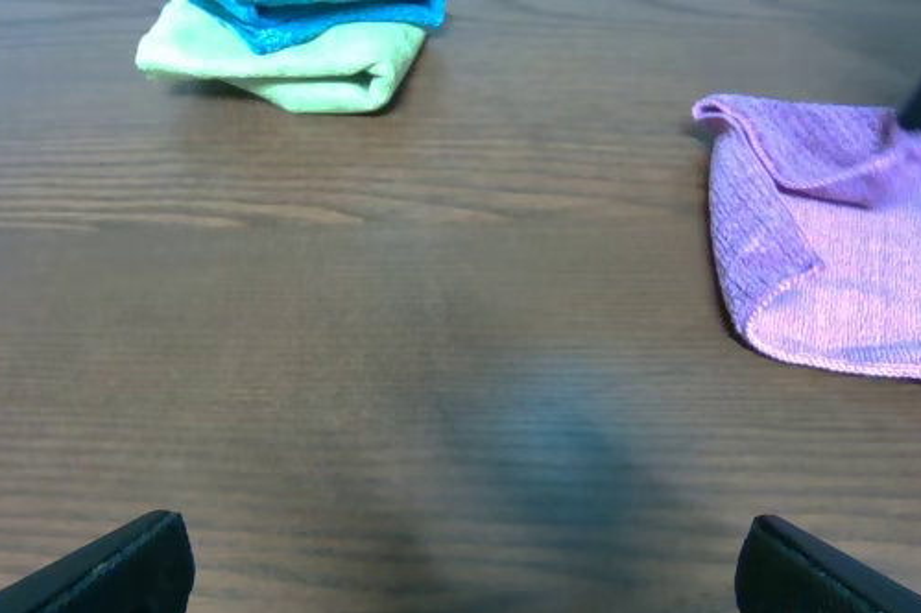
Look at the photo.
side offset from the gripper to the purple cloth at (879,220) ... Right by 213 mm.
the purple cloth at (879,220) forward offset from the jaw tips along the approach axis ... 225 mm.
